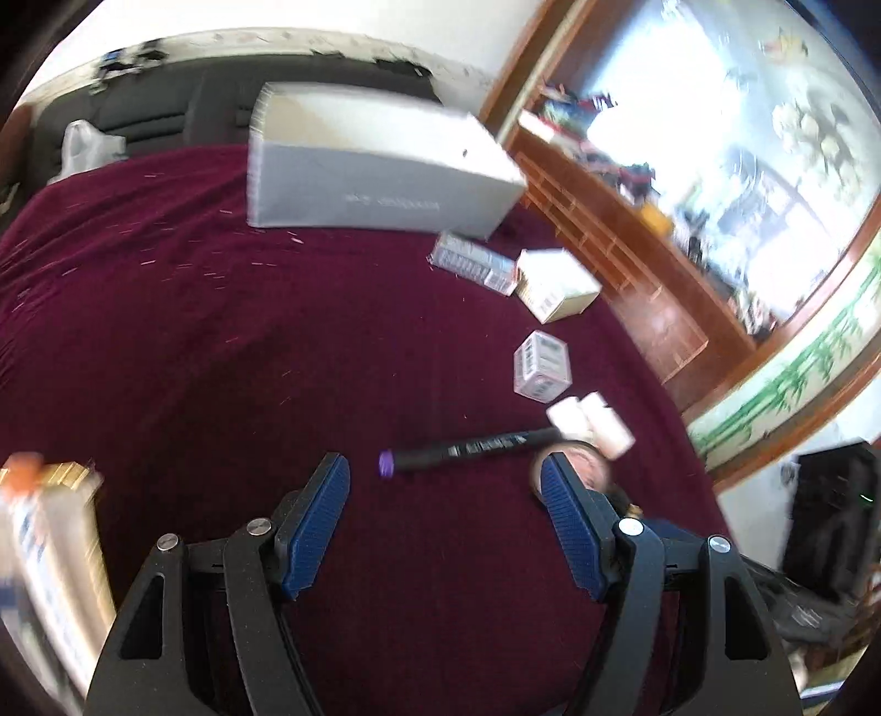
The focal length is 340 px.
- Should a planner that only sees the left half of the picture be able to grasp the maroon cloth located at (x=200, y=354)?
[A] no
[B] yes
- B
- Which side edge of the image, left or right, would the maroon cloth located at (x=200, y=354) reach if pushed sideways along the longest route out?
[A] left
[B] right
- B
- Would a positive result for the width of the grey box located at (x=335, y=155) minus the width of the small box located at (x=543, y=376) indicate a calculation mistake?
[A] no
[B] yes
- A
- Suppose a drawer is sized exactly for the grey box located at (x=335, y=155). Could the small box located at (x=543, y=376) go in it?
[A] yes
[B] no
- A
